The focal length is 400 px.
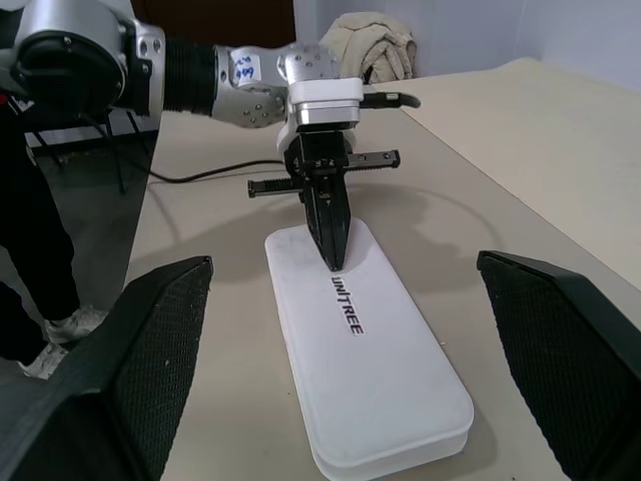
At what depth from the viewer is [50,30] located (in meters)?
0.241

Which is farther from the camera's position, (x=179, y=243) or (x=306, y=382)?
(x=179, y=243)

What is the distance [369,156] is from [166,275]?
26.0cm

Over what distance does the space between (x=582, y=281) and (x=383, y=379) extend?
0.160 meters

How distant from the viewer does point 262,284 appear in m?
0.325

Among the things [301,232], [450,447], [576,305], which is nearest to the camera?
[576,305]

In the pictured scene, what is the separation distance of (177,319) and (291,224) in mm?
307

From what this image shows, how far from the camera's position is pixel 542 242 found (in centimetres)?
34.3

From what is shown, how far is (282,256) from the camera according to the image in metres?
0.302

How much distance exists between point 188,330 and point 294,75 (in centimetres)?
26.1

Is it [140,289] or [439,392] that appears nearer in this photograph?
[140,289]

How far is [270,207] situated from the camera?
1.349 feet

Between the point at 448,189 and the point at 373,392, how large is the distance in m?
0.272

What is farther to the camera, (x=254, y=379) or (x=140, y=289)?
(x=254, y=379)

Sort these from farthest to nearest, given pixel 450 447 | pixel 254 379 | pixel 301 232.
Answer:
pixel 301 232 > pixel 254 379 > pixel 450 447

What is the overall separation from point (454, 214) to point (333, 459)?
0.873 feet

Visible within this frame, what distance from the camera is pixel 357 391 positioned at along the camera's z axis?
214 millimetres

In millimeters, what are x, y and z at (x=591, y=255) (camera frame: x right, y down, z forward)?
(231, 13, 328)

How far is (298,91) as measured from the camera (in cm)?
26.5

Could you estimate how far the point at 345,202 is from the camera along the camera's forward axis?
0.301m

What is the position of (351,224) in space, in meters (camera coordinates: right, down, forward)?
(0.030, -0.013, 0.332)

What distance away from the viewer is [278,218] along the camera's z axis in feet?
1.294

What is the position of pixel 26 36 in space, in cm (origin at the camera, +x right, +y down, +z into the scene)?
(-17.8, -12.5, 24.1)
